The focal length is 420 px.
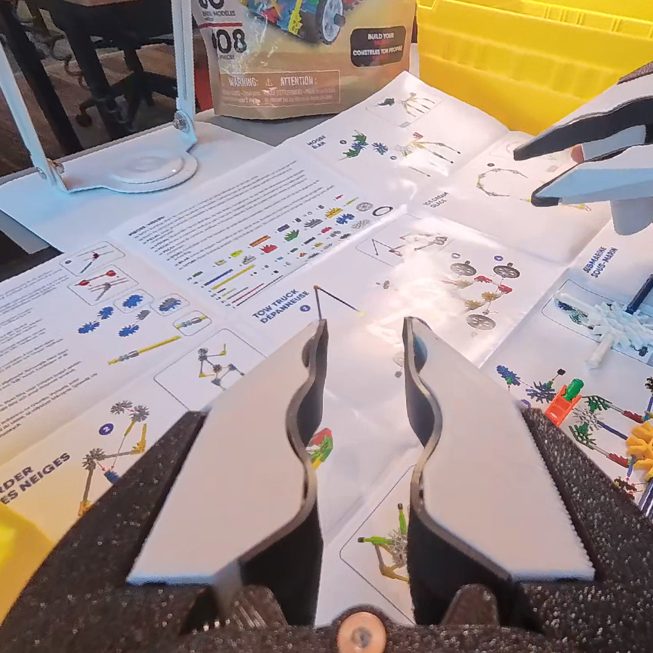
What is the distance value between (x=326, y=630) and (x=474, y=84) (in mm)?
550

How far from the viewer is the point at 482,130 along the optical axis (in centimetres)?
45.2

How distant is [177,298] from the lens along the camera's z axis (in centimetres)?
29.8

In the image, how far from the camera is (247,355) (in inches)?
10.08

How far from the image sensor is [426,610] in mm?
145

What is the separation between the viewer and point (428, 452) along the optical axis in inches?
3.48

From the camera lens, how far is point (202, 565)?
2.47 inches

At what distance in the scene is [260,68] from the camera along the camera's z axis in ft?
1.63

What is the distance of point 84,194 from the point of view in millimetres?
409

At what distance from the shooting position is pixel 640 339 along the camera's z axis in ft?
0.78

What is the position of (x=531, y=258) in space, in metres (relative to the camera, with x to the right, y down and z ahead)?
(0.155, -0.048, 0.306)

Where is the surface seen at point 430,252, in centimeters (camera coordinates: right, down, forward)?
(8.1, -5.3, 31.9)

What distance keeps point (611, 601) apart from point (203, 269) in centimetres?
30.7

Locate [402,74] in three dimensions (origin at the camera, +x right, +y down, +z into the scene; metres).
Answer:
(0.092, -0.281, 0.510)
